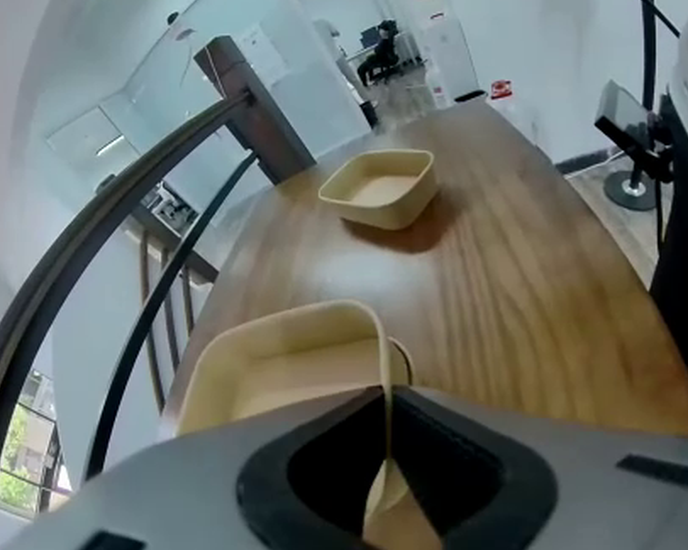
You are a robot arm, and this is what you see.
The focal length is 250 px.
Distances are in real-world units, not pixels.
Distance, pixel [341, 127] to pixel [609, 290]?
=> About 3.33 meters.
Distance, pixel [561, 413] to pixel [326, 99]?
=> About 3.33 meters.
Distance, pixel [185, 85] to pixel [219, 308]?
=> About 3.67 meters.
